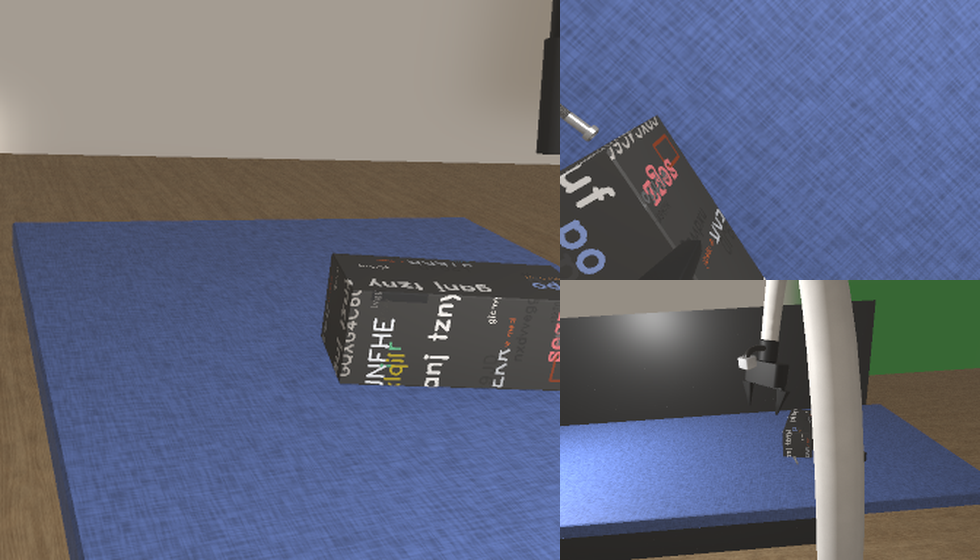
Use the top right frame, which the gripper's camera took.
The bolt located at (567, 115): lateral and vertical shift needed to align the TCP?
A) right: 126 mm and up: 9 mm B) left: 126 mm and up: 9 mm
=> B
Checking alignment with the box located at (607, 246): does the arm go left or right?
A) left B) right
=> A
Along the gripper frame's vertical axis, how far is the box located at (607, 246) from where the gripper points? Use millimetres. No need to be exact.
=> down: 19 mm
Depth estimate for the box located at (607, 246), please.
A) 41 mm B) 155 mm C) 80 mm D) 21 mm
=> B
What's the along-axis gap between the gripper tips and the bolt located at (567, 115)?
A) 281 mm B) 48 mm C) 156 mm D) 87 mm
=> D
